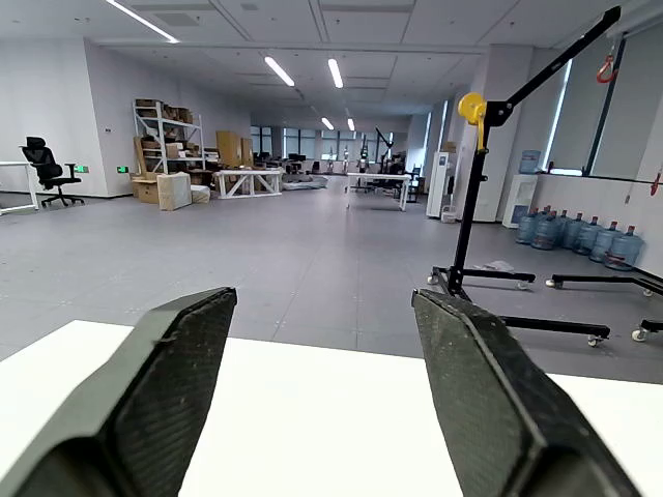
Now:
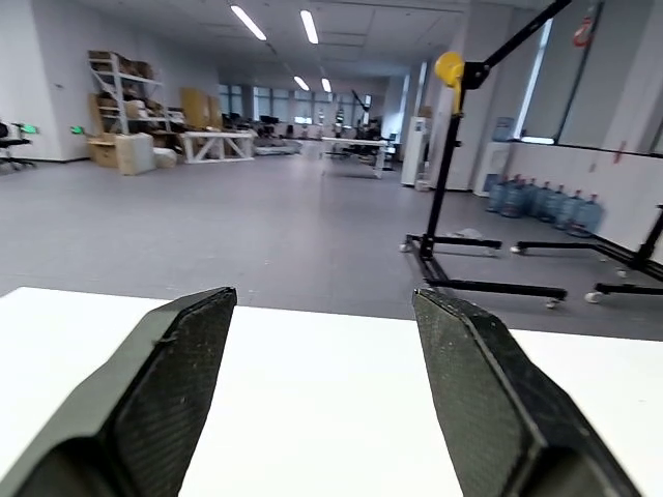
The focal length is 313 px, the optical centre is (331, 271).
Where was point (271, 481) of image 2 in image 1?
out of view
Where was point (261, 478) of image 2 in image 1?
out of view
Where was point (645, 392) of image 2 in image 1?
out of view
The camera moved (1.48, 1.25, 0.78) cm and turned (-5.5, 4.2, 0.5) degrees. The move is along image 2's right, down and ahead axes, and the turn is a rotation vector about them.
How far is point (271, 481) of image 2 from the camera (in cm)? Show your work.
Match in image 1: out of view, so can't triangulate
Depth ~ 25.2 cm
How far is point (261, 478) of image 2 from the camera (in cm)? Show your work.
Match in image 1: out of view, so can't triangulate
Depth ~ 25.3 cm
